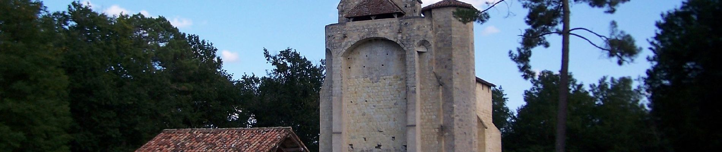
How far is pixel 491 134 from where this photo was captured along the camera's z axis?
32.0 m

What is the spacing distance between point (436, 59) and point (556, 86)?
14.5ft

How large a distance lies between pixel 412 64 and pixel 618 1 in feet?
41.9

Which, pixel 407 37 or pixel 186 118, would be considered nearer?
pixel 407 37

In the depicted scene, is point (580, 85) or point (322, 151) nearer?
point (322, 151)

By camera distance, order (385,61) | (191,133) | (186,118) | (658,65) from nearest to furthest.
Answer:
(658,65) → (191,133) → (385,61) → (186,118)

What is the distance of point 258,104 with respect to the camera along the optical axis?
42.0 meters

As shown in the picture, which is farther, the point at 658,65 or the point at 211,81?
the point at 211,81

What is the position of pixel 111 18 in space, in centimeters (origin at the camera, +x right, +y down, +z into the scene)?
(-1129, -261, 3688)

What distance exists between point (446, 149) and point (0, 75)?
1512 cm

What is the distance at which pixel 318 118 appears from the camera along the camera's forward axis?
40.2 m

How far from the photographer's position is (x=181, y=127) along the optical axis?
121 ft

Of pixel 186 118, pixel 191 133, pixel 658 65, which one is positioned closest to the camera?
pixel 658 65

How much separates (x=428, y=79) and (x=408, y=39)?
164 cm

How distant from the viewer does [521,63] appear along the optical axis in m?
18.5

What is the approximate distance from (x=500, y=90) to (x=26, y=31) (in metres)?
31.8

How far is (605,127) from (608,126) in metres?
0.99

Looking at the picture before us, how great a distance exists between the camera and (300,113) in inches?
1612

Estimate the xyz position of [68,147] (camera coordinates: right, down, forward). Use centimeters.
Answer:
(-1018, 249, 2828)

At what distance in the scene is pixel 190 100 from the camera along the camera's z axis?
39281 mm

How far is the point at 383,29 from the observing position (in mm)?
30219

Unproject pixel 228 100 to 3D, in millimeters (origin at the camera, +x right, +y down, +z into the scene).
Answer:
(-6731, 1246, 41344)

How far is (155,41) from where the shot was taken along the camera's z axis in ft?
131
